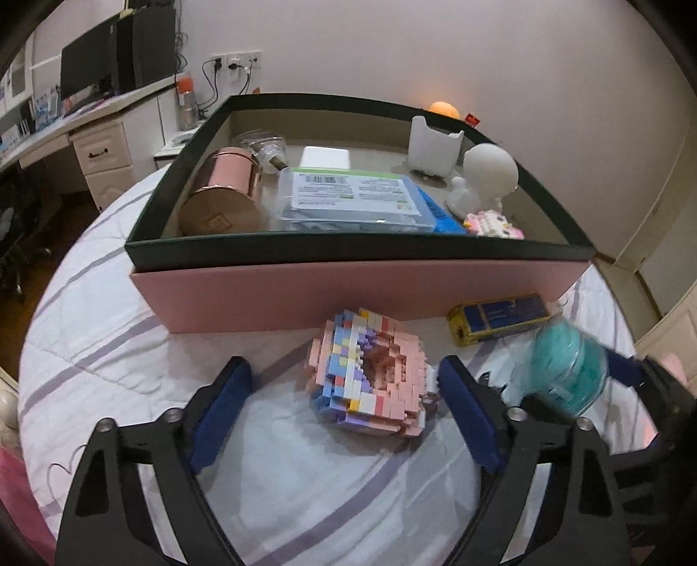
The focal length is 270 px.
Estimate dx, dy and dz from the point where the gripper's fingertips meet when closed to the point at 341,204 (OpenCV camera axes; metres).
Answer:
(0.000, -0.078, 0.007)

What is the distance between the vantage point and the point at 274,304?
109 millimetres

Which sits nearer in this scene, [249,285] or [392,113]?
[249,285]

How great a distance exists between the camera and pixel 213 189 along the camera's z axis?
116mm

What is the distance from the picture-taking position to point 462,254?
0.11m

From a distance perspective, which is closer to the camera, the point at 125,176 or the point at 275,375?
the point at 275,375

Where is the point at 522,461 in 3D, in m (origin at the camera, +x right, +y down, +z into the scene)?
(0.047, 0.045, 0.047)

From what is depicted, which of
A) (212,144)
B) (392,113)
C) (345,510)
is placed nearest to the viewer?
(345,510)

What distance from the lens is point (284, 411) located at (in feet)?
0.34

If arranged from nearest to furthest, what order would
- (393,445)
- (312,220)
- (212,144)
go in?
(393,445), (312,220), (212,144)

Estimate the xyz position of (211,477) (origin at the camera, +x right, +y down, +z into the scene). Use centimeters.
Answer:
(-5.2, 7.6, 7.7)

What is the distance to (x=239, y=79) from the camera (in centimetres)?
87.8

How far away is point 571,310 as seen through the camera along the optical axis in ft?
0.55

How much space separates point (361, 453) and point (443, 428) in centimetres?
4.0

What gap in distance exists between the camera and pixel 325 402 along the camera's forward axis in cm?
9.1

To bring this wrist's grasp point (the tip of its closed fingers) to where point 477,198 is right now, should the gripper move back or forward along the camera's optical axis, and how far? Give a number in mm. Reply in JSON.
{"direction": "forward", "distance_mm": 55}

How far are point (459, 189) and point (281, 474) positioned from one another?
0.23 meters

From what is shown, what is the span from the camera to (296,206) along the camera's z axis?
13.2 centimetres

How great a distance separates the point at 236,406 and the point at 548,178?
1.94 m

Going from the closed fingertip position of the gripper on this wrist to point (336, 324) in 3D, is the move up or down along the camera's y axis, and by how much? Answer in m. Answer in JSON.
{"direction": "up", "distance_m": 0.019}

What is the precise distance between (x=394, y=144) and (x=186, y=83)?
114.1 cm

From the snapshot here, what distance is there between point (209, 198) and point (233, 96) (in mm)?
182

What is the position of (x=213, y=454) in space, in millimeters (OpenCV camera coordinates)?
(-41, 53, 66)

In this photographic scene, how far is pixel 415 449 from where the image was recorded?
9.9 centimetres

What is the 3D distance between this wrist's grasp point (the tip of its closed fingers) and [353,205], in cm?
7.9

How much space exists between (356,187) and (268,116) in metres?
0.17
